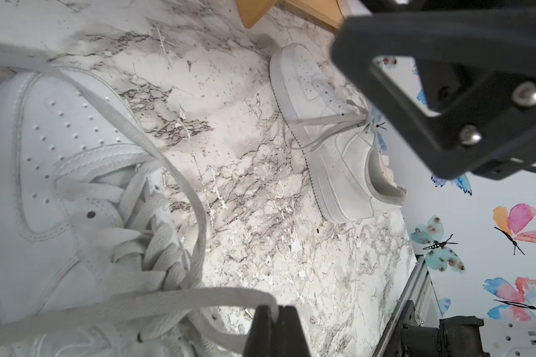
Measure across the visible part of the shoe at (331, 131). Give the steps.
Real size ≈ 11.3 cm
Opposite edges: (300, 144), (373, 115)
Size in the image = √((373 − 300)² + (144 − 115)²) = 79 px
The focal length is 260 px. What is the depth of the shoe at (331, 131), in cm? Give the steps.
Depth = focal length × real size ÷ size in the image = 260 × 11.3 ÷ 79 = 37.2 cm
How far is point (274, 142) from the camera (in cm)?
37.4
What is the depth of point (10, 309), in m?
0.124
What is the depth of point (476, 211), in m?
0.656
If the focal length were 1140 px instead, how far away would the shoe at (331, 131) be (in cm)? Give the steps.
Depth = focal length × real size ÷ size in the image = 1140 × 11.3 ÷ 79 = 163.1 cm
